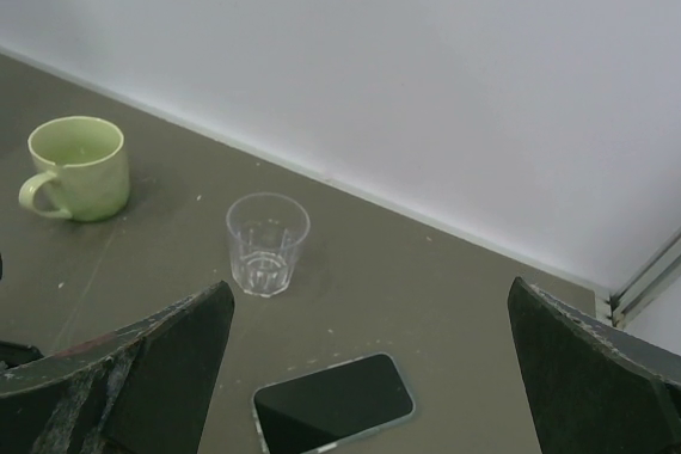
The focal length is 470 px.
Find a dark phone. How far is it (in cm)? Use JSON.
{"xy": [308, 412], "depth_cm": 43.3}
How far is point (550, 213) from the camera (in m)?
0.647
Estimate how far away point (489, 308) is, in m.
0.590
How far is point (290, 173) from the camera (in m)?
0.677
